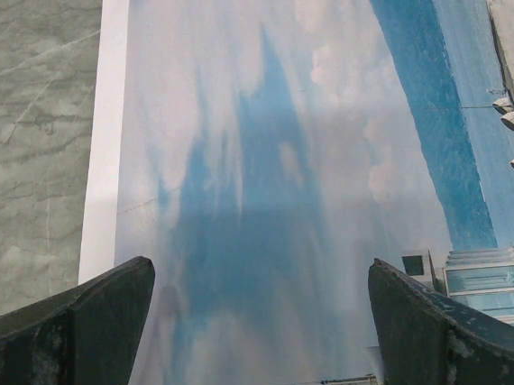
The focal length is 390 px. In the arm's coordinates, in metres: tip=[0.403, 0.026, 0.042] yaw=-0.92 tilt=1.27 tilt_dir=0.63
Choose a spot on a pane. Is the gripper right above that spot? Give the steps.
Pane: at (487, 279)
Where the gripper would land: (258, 278)
Error right in the picture ≈ 0.104 m
Error up in the picture ≈ 0.001 m
Picture right, in the arm's axes = (cos(yaw), sin(yaw)) = (cos(-0.92), sin(-0.92)) = (0.606, -0.796)
Picture up, in the arm's axes = (-sin(yaw), cos(yaw)) = (0.796, 0.606)
Move = error right * picture right + error up * picture up = 0.104 * (0.606, -0.796) + 0.001 * (0.796, 0.606) = (0.064, -0.082) m
Goal = tip + move = (0.403, 0.026) + (0.064, -0.082) = (0.467, -0.056) m
Distance to move = sqrt(0.064^2 + (-0.082)^2) = 0.104 m
Lined up (within 0.02 m)? 0.104 >= 0.02, so no
